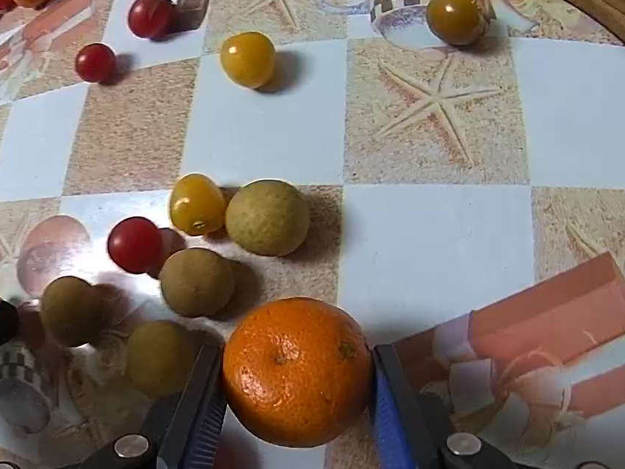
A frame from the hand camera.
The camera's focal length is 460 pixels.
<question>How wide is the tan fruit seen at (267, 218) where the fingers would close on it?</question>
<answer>2.7cm</answer>
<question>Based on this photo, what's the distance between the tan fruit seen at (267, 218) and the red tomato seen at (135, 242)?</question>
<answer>5.3cm</answer>
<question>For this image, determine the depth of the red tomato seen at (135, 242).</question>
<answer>15.8cm</answer>
